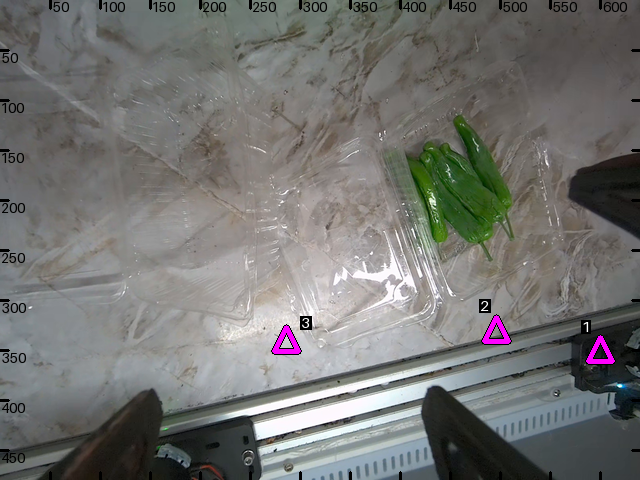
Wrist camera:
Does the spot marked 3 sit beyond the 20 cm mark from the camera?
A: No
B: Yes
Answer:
B
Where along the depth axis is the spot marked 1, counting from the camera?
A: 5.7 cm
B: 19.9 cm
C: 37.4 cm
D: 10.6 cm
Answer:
C
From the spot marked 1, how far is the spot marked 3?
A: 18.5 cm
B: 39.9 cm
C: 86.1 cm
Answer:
B
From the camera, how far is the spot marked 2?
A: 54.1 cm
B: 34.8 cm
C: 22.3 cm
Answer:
B
